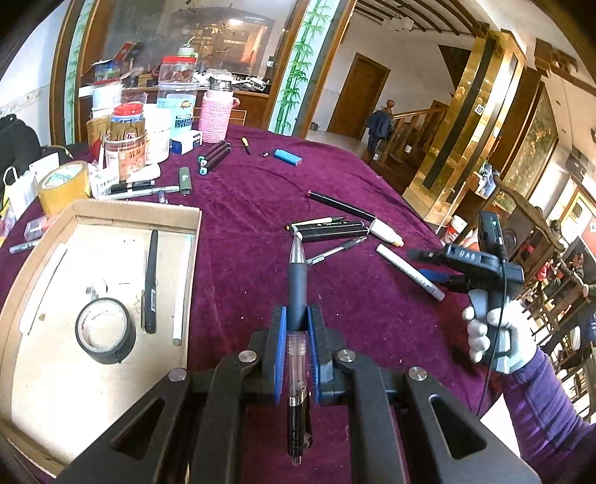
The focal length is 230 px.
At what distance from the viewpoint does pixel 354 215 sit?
0.44 metres

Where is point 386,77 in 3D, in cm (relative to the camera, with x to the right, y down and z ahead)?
(200.5, -385.8, 371.4)

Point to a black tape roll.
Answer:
(105, 331)

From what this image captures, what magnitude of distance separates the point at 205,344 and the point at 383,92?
219.75 inches

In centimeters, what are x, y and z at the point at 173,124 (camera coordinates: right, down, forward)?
(-28.4, -28.9, 41.2)

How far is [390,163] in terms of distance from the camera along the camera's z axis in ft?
10.26

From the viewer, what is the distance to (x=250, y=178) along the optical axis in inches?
17.02

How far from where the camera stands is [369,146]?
10.222 ft

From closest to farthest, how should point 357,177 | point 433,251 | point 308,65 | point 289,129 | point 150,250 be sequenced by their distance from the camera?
1. point 150,250
2. point 433,251
3. point 357,177
4. point 308,65
5. point 289,129

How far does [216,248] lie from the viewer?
0.894 feet

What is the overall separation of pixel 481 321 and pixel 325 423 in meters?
0.23

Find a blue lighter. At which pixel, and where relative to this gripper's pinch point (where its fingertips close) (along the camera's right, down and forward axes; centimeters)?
[288,156], offset (-2.1, -27.2, 41.6)

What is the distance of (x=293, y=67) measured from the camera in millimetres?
1068

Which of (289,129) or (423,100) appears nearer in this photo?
(289,129)

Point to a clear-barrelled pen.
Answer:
[297,298]

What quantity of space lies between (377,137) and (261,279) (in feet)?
10.97

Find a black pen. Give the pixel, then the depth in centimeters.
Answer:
(150, 283), 19.3 centimeters

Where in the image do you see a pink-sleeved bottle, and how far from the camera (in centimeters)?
[215,115], 46.6 centimeters

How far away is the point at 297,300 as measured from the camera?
119mm

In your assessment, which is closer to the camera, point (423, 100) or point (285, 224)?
point (285, 224)

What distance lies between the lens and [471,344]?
0.22 metres

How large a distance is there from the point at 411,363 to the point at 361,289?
0.12 metres

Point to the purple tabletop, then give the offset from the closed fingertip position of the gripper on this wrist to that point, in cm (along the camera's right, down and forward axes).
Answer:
[261, 186], offset (-6.7, -15.6, 28.8)
